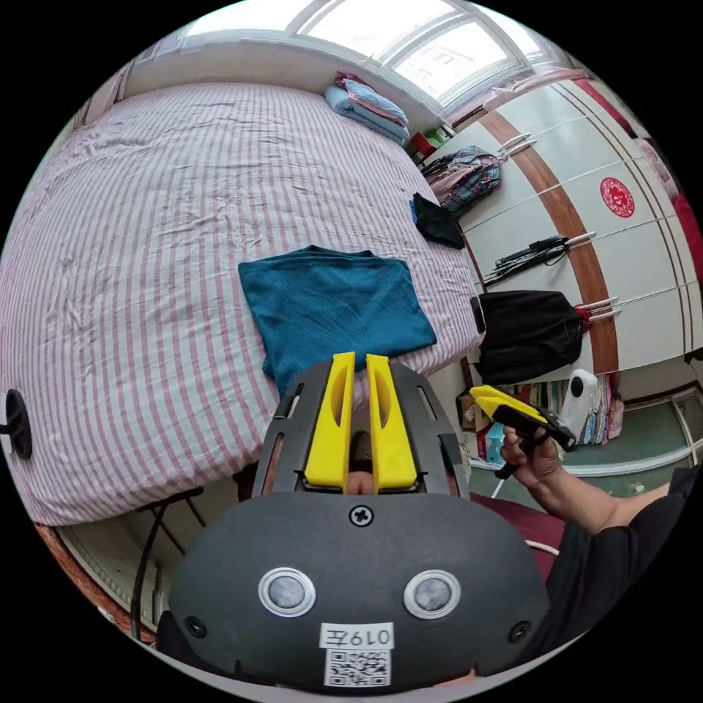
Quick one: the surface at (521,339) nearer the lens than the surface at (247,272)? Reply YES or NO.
NO
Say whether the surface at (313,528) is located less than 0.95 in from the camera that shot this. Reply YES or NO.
NO
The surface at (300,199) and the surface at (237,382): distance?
23.8 in
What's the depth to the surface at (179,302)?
13.7 in
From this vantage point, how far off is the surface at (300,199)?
21.9 in
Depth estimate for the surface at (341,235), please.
24.5 in
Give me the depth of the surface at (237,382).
15.7 in
